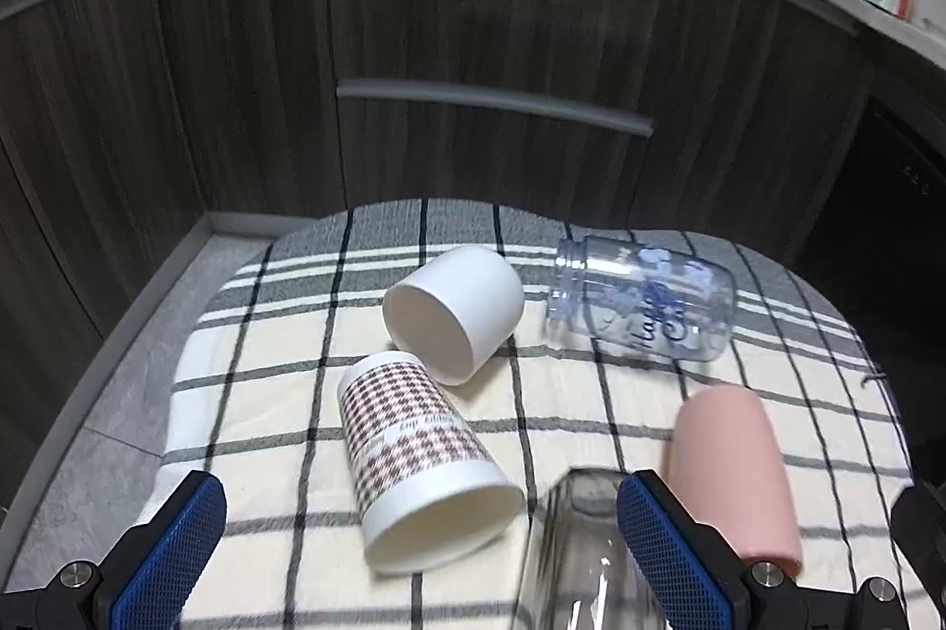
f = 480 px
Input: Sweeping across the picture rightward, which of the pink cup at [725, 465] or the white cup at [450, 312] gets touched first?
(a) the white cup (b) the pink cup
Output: (a)
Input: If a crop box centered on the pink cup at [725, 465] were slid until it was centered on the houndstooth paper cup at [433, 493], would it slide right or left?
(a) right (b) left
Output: (b)
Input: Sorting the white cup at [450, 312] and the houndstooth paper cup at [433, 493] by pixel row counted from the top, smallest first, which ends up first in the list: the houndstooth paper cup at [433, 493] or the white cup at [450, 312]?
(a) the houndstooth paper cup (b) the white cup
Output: (b)
